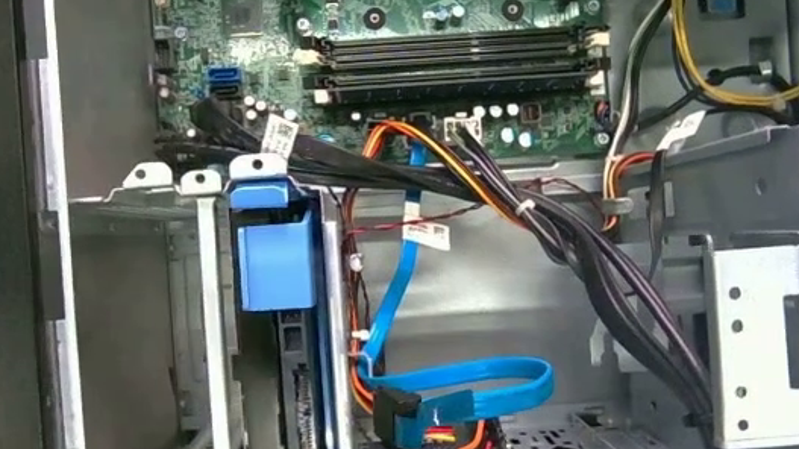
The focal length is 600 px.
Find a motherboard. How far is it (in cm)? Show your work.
Position in the image: (340, 0)
Edge pixels: (153, 13), (604, 13)
Span in the image = 604 - 153 = 451 px
Real span: about 24.7 cm
Depth = focal length * real span / span in the image = 600 * 24.7 / 451 = 32.9 cm
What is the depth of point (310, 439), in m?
0.19
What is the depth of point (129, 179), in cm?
18.5
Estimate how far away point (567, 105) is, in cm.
32.8
